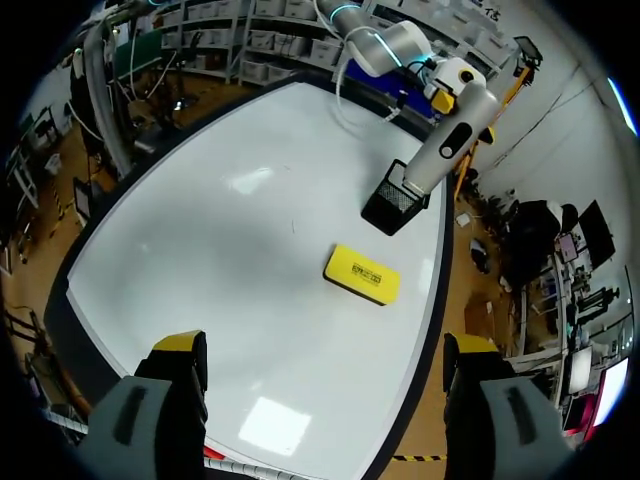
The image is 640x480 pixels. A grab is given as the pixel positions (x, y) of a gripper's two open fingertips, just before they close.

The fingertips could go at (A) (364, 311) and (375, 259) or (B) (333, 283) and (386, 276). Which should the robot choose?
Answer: A

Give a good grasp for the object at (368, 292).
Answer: [[353, 307], [369, 255]]

